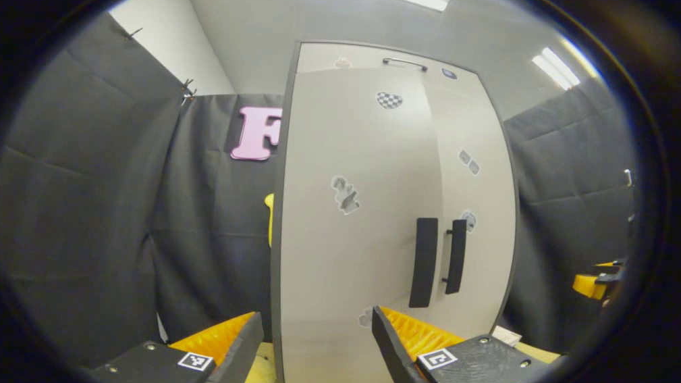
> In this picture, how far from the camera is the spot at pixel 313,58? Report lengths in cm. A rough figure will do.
43 cm from the camera.
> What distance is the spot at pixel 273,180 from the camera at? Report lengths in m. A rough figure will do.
I'd say 0.88 m.
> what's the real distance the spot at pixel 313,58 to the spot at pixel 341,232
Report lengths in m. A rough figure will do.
Approximately 0.46 m.
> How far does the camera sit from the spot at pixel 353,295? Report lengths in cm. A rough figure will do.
Close to 30 cm.
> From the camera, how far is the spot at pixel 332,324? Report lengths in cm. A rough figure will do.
Maybe 29 cm.
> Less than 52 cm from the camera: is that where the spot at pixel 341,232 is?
Yes.
